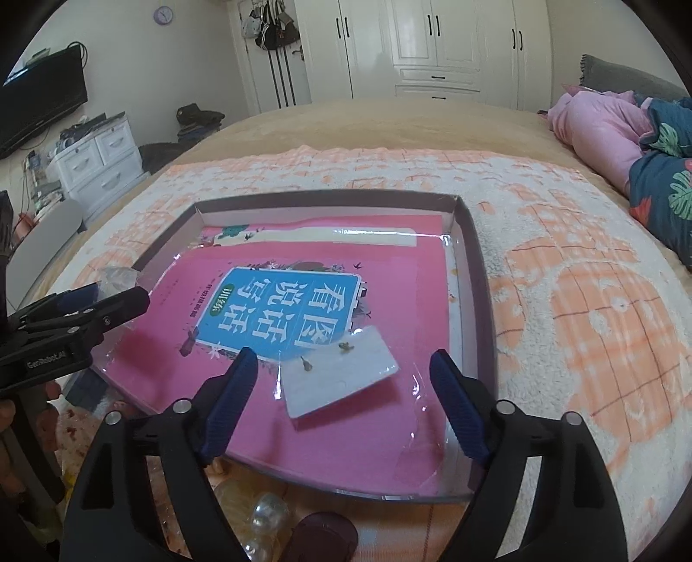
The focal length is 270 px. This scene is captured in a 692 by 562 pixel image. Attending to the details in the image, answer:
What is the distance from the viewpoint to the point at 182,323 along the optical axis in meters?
0.193

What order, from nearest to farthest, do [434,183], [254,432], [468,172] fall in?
[254,432] < [434,183] < [468,172]

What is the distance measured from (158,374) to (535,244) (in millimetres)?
348

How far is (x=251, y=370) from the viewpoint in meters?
0.105

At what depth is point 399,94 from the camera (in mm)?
1906

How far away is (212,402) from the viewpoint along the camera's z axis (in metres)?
0.072

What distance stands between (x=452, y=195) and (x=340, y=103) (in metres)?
1.243

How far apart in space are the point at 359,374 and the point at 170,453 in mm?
104

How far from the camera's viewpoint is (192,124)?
1.681 meters

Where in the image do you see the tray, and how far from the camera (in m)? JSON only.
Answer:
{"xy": [472, 242], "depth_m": 0.174}

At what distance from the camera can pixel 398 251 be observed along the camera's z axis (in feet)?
0.726

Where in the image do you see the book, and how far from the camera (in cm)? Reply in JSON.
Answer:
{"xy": [277, 311], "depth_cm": 18.7}

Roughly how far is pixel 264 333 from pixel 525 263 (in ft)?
0.719

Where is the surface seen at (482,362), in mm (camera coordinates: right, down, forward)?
(70, 40, 118)

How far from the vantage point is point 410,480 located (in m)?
0.103

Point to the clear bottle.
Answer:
[268,515]

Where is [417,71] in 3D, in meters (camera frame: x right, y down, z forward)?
(0.646, -1.864, 1.713)

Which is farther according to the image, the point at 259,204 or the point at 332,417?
the point at 259,204

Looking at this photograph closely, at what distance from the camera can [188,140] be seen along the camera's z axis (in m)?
1.657

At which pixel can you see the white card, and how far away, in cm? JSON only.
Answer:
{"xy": [342, 378], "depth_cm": 13.6}

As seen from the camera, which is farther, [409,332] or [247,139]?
[247,139]
